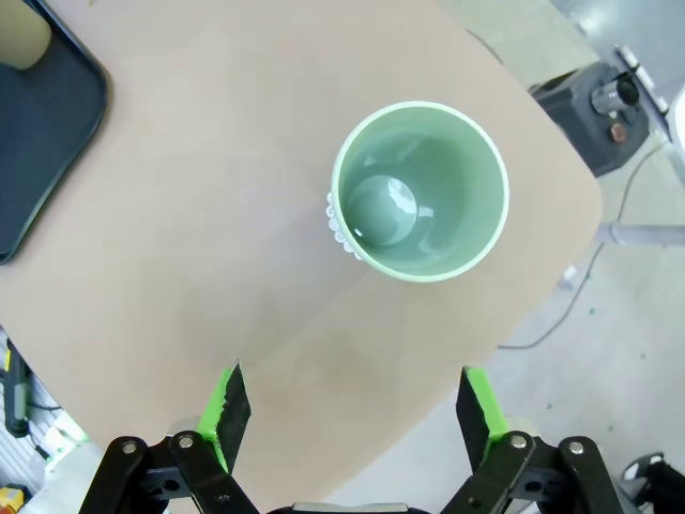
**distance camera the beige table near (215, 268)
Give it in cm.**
~34 centimetres

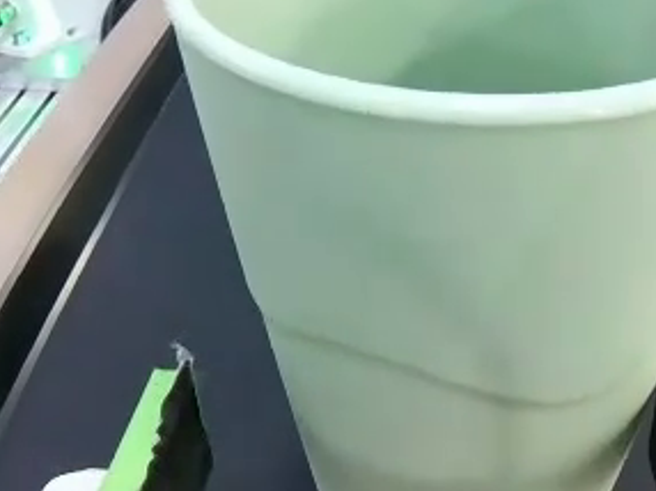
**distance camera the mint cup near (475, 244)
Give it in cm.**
~9 centimetres

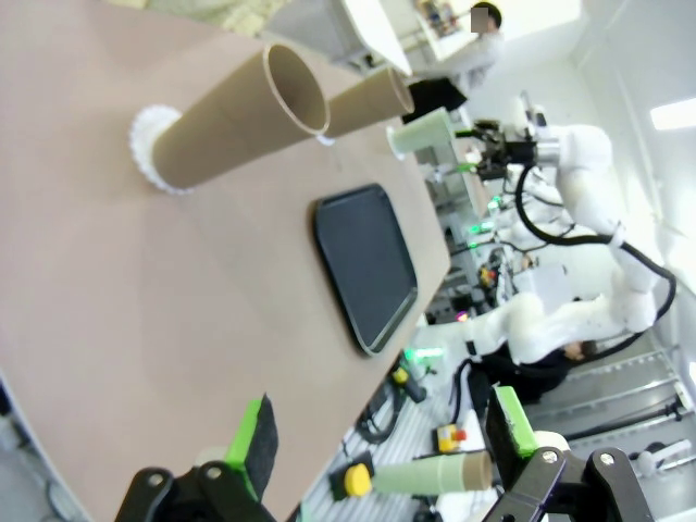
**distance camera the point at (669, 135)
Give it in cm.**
~262 centimetres

